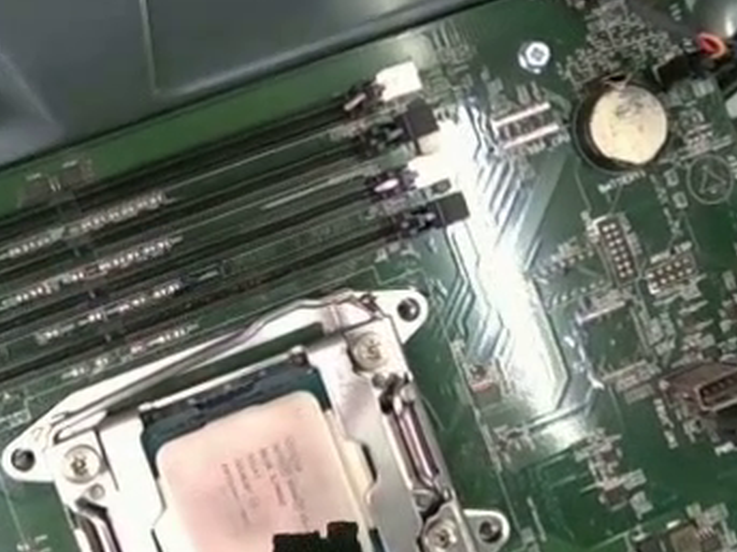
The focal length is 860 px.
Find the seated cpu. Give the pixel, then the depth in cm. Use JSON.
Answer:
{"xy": [265, 467], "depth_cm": 18.9}

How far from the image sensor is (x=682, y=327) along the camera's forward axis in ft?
0.725

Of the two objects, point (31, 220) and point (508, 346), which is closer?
point (31, 220)

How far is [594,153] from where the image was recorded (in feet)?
0.695

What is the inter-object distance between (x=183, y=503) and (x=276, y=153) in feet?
0.266

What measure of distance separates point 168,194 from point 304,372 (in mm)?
51

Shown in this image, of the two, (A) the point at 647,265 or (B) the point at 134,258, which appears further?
(A) the point at 647,265

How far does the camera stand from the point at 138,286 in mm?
189

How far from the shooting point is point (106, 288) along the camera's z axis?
18.8 cm

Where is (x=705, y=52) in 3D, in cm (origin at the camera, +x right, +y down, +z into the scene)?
(7.7, -5.2, 20.3)

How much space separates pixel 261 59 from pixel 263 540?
0.350 ft

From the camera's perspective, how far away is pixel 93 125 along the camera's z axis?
0.599 ft

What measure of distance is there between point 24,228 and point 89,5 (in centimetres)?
8.4

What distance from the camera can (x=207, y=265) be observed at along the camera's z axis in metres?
0.193

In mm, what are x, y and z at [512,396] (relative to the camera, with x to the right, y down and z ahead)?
(34, 28, 211)

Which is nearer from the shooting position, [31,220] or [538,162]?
[31,220]

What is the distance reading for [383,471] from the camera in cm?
19.6

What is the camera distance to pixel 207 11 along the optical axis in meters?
0.138
